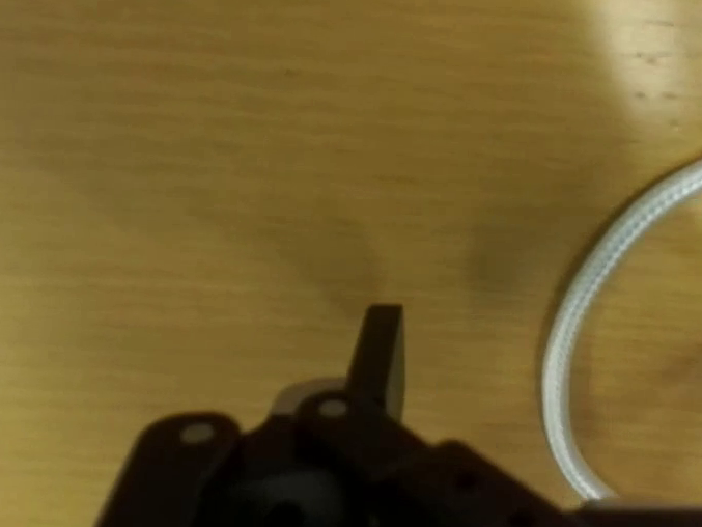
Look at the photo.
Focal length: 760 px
Query: Is the separation between point [614, 286] and the camera under 80 mm?
Result: no
Query: Is the separation between point [91, 259] and the camera under 77 mm?
Result: no
Query: Is the separation between point [336, 118] and the camera under 70 mm?
Result: no
Query: Is the separation between point [480, 175] and the camera under 100 mm?
Result: no
Query: Is the separation between point [84, 241] and the camera under 440 mm?
Result: yes
Query: Is the separation between point [55, 483] and the camera under 300 mm?
Result: yes
Query: How much distance separates the camera from point [87, 393]? Tell me briefly.
Result: Measured from the camera, point [87, 393] is 198 mm away.
